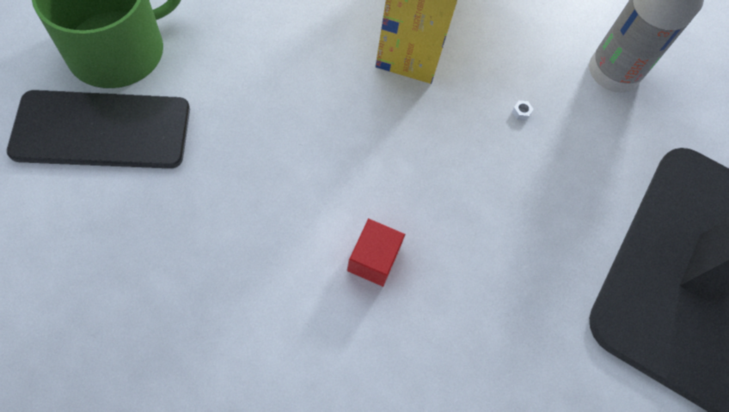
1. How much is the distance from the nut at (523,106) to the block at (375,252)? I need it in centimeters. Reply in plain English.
About 22.0 centimeters.
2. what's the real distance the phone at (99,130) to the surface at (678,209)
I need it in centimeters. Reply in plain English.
About 51.6 centimeters apart.
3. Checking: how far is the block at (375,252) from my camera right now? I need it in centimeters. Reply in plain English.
48.6 centimeters or so.
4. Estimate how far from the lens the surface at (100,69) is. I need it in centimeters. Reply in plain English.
The camera is 53.8 centimeters from the surface at (100,69).
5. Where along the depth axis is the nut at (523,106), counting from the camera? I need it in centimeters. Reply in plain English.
About 58.8 centimeters.
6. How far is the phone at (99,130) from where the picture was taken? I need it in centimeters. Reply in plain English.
53.6 centimeters or so.
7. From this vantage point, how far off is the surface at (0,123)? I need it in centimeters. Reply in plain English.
Its depth is about 54.1 centimeters.
